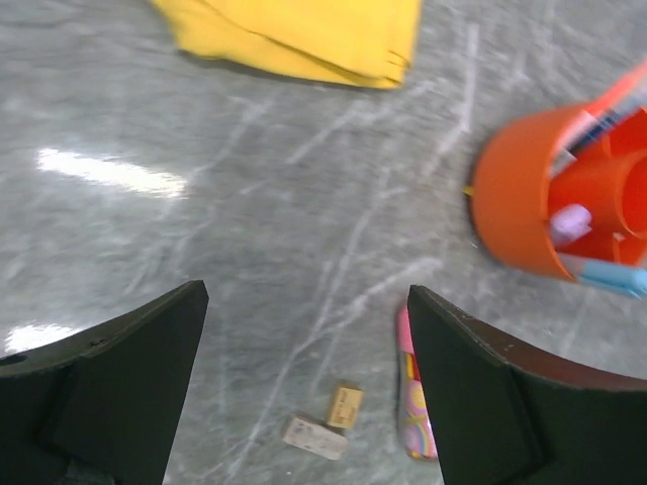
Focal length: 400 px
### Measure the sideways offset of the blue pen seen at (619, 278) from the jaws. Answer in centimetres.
20.5 cm to the right

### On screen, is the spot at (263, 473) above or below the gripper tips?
below

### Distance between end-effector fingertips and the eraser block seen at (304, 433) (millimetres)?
210 mm

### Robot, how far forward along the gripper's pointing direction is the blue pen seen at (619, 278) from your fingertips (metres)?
0.072 m

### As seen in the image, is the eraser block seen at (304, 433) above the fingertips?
no

